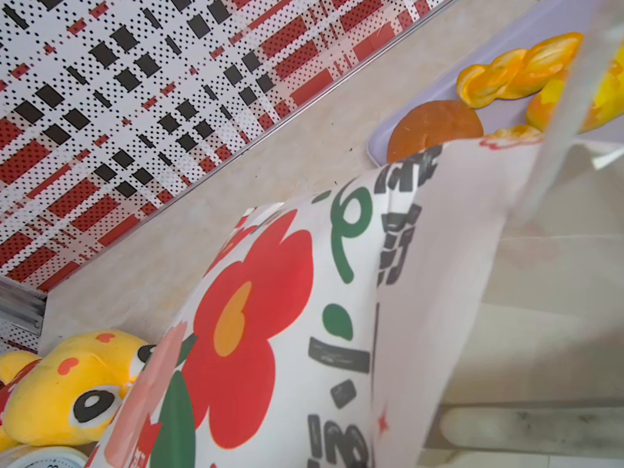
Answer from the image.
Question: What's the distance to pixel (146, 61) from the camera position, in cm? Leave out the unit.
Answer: 54.1

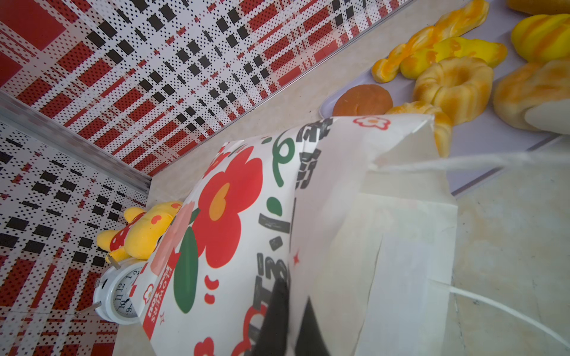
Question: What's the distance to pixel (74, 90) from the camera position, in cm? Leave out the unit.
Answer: 42.7

